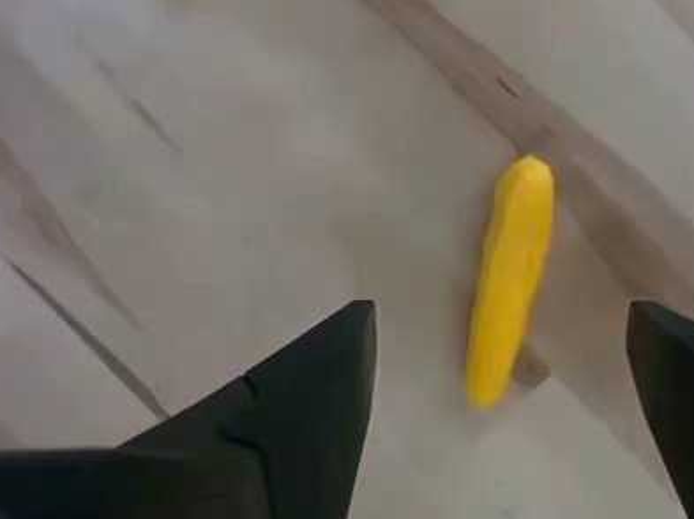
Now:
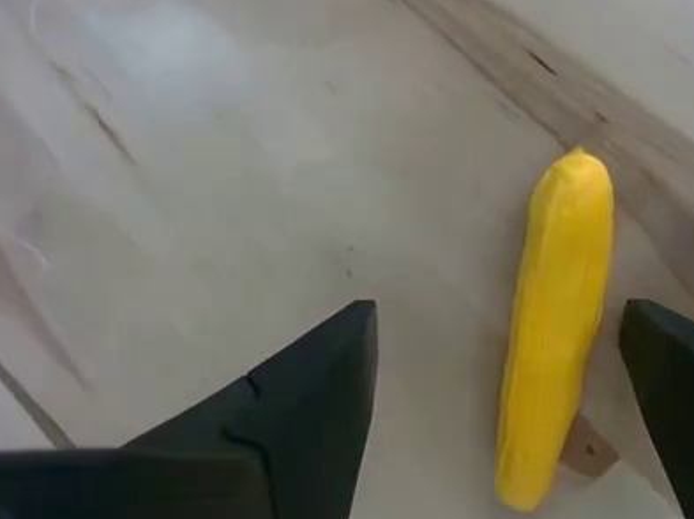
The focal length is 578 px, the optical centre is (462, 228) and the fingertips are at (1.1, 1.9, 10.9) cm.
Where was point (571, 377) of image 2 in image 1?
[521, 318]
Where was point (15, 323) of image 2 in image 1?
[74, 276]
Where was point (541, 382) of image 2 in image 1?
[500, 321]
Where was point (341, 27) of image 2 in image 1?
[351, 51]
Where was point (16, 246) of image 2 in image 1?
[73, 214]
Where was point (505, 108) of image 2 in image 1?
[476, 119]
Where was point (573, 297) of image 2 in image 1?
[524, 262]
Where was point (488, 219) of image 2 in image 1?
[462, 202]
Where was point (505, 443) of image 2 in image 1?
[473, 364]
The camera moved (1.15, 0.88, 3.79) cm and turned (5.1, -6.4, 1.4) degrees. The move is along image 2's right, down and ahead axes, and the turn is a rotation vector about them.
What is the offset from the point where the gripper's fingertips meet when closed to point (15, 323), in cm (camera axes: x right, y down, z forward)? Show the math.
Same point in image 1: (74, 276)
Lens distortion: small
Corrected for the turn = (74, 276) rotated by (-5.1, 6.4, -1.4) degrees = (159, 332)
Shift in x = 159 - 15 = 144 px
Pixels from centre = 159 - 462 = -303 px
Depth = (focal length · move right - pixels from centre · move ahead) / shift = (578 · 1.15 - (-303) · 3.79) / 144 = (664.7 - (-1148.37)) / 144 = 1813.07 / 144 = 12.6 cm
Right of the camera ≈ -9.9 cm
Down from the camera ≈ 2.1 cm
From the fingertips = (right, down, depth) - fingertips = (-9.9, 2.1, 12.6) - (1.1, 1.9, 10.9) = (-11.0, 0.2, 1.7) cm
Would closing now pinch that exact spot? no
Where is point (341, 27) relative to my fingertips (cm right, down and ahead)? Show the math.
Same point in image 1: (351, 51)
Lens distortion: small
Corrected for the turn = (351, 51) rotated by (-5.1, 6.4, -1.4) degrees = (415, 110)
Shift in y = 110 - 27 = 83 px
Pixels from centre = 110 - 228 = -118 px
Depth = (focal length · move down - pixels from centre · move ahead) / shift = (578 · 0.88 - (-118) · 3.79) / 83 = (508.64 - (-447.22)) / 83 = 955.86 / 83 = 11.5 cm
Right of the camera = (x - centre x) · depth / focal length = (341 - 462) · 11.5 / 578 = -2.4 cm
Down from the camera = (y - centre y) · depth / focal length = (27 - 228) · 11.5 / 578 = -4.0 cm
From the fingertips = (right, down, depth) - fingertips = (-2.4, -4.0, 11.5) - (1.1, 1.9, 10.9) = (-3.5, -5.9, 0.6) cm
Would closing now pinch that exact spot? no
